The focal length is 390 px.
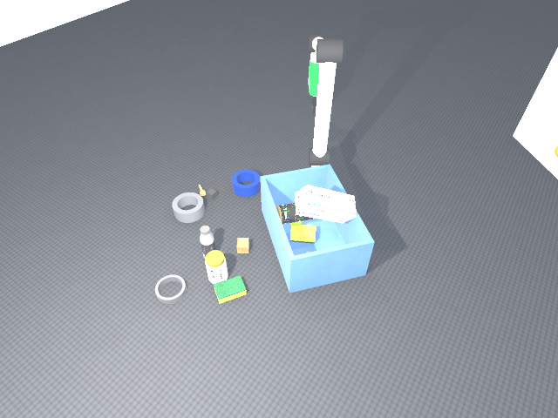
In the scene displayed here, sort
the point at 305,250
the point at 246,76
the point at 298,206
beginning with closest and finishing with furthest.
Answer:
1. the point at 298,206
2. the point at 305,250
3. the point at 246,76

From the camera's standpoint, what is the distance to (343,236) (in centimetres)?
139.1

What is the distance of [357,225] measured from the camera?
4.077ft

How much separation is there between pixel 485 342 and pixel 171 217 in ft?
3.65

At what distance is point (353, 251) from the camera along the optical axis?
1171 millimetres

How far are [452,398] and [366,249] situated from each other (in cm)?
44.5

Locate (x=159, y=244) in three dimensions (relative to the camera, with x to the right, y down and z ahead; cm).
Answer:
(-41.9, 12.4, 138.0)

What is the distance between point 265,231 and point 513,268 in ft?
2.78

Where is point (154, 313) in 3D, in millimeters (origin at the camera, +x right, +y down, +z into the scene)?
(-377, 318, 1189)

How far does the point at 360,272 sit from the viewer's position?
4.155ft

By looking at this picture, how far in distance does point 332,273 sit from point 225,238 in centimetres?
41.0

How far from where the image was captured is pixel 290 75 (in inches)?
88.85

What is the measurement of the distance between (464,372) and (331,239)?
566 mm

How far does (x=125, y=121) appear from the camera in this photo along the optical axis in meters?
1.92

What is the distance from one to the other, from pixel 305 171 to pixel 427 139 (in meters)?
0.75

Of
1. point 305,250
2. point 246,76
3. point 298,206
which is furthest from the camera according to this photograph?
point 246,76

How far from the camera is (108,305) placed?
1.21 metres

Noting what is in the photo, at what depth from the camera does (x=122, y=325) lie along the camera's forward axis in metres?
1.16

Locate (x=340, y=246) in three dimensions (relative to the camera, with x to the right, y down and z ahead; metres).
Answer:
(0.181, 0.112, 1.155)

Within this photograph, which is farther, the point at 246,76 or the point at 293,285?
the point at 246,76

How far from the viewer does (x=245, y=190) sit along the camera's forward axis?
152.2 cm

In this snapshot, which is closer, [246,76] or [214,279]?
[214,279]
